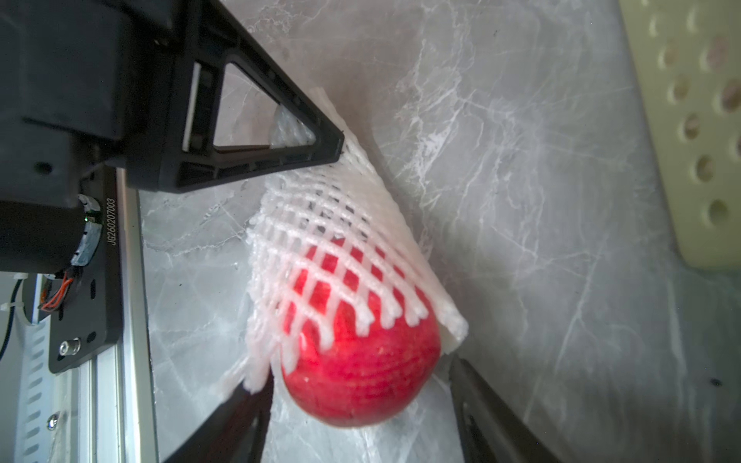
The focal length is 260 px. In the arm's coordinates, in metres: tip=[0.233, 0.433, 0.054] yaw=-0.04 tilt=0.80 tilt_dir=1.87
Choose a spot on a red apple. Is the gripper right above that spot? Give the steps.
Red apple: pixel (360, 381)
Going straight down, the gripper lands at: (364, 374)
Error right in the image ≈ 0.005 m
Error up in the image ≈ 0.001 m
Image right, in the arm's axes = (cos(yaw), sin(yaw)) = (cos(-0.04), sin(-0.04)) = (0.999, -0.040)
Image up, in the arm's axes = (-sin(yaw), cos(yaw)) = (0.040, 0.999)
Move = error right × image right + error up × image up = 0.005 × (0.999, -0.040) + 0.001 × (0.040, 0.999) = (0.005, 0.001) m
Target = tip + move = (0.233, 0.433) + (0.005, 0.001) = (0.238, 0.434) m
Length of the move = √(0.005² + 0.001²) = 0.005 m
Lined up (within 0.02 m)? 0.005 < 0.02, so yes
